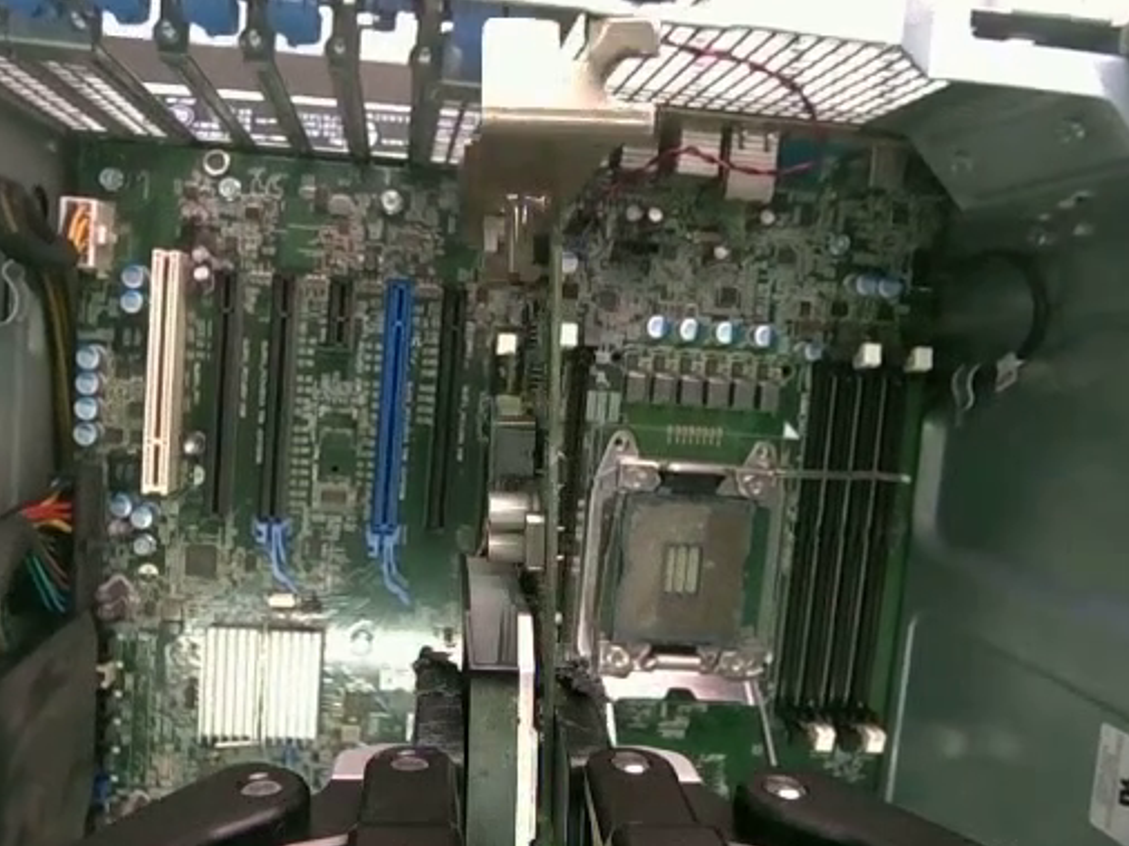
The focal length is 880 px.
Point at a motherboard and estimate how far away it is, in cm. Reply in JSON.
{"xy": [333, 409], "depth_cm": 32.5}
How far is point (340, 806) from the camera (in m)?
0.104
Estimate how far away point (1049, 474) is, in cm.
27.4
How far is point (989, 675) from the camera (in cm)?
29.5
